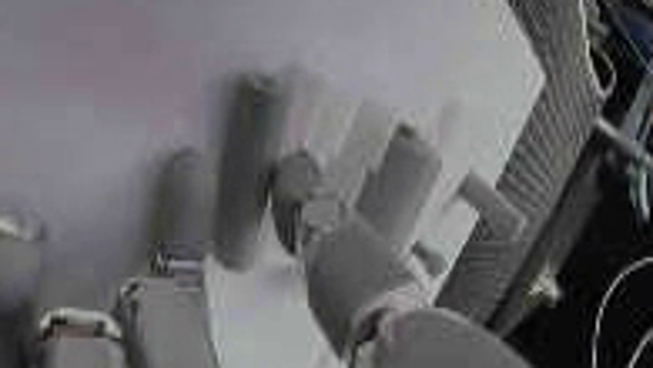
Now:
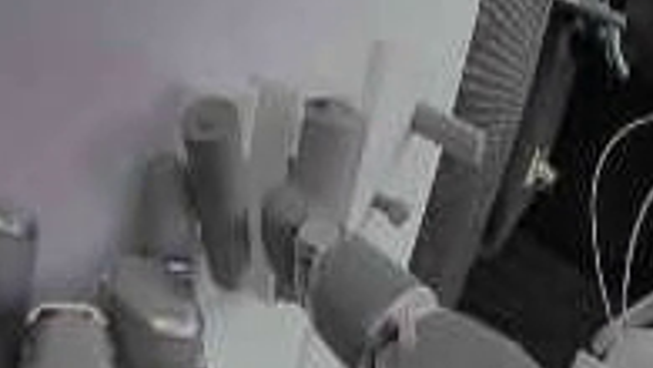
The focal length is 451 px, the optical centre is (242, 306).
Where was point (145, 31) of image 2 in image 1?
[283, 0]
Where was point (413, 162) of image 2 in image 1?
[455, 223]
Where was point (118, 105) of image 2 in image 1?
[244, 55]
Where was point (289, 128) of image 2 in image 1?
[370, 141]
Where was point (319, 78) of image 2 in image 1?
[400, 110]
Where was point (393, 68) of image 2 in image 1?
[456, 129]
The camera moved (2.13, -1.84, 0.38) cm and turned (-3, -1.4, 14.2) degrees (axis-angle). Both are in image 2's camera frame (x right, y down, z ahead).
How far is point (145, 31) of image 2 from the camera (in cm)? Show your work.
Match in image 1: (283, 0)
Lens distortion: too large to triangulate
Depth: about 10.7 cm
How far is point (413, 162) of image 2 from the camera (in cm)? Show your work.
Match in image 1: (455, 223)
Lens distortion: too large to triangulate
Depth: about 29.0 cm
